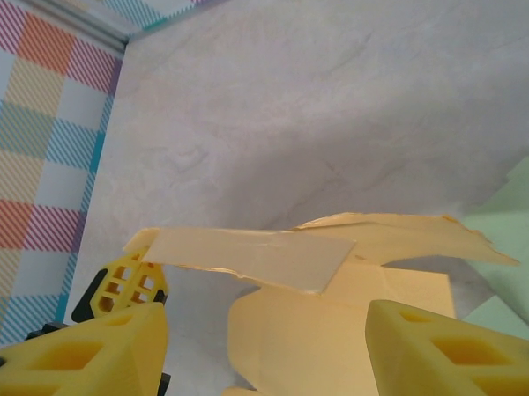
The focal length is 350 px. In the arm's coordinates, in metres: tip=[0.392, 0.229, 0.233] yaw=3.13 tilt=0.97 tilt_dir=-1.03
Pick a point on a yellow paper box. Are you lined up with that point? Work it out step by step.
Yellow paper box: at (297, 330)
Going straight down, the gripper lands at: (444, 306)
Offset right in the picture: about -0.132 m
Offset up in the picture: about -0.021 m
Picture right, in the arm's axes = (cos(yaw), sin(yaw)) = (cos(3.13), sin(3.13)) = (-1.000, 0.012)
Picture up, in the arm's axes = (-sin(yaw), cos(yaw)) = (-0.012, -1.000)
Move = offset right * picture right + offset up * picture up = -0.132 * (-1.000, 0.012) + (-0.021) * (-0.012, -1.000) = (0.132, 0.019) m
Goal = tip + move = (0.392, 0.229) + (0.132, 0.019) = (0.524, 0.248) m
Length of the move = sqrt(0.132^2 + 0.019^2) = 0.133 m
Lined up (within 0.02 m)? 0.133 >= 0.02, so no
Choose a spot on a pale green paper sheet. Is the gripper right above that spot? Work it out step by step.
Pale green paper sheet: at (511, 218)
Going straight down, the gripper lands at: (444, 306)
Offset right in the picture: about 0.053 m
Offset up in the picture: about 0.059 m
Picture right, in the arm's axes = (cos(yaw), sin(yaw)) = (cos(3.13), sin(3.13)) = (-1.000, 0.012)
Picture up, in the arm's axes = (-sin(yaw), cos(yaw)) = (-0.012, -1.000)
Move = offset right * picture right + offset up * picture up = 0.053 * (-1.000, 0.012) + 0.059 * (-0.012, -1.000) = (-0.054, -0.058) m
Goal = tip + move = (0.392, 0.229) + (-0.054, -0.058) = (0.338, 0.171) m
Length of the move = sqrt((-0.054)^2 + (-0.058)^2) = 0.079 m
Lined up (within 0.02 m)? 0.079 >= 0.02, so no
